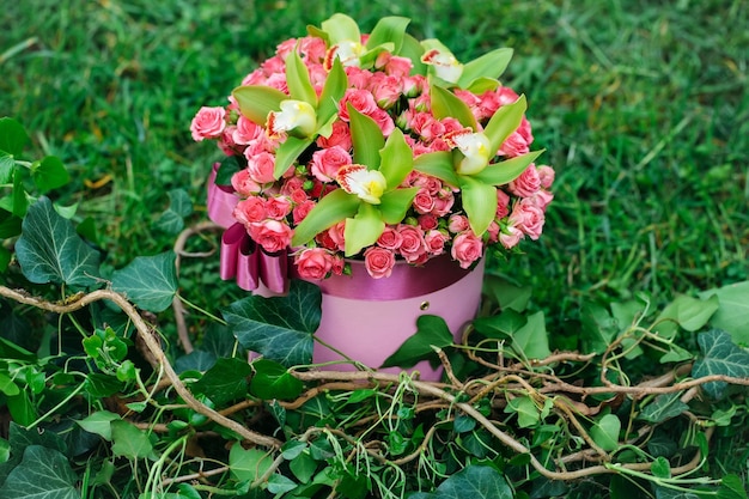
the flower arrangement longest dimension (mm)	316
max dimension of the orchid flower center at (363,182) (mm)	41
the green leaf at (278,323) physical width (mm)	79
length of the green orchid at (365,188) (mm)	129
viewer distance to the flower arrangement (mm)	1113
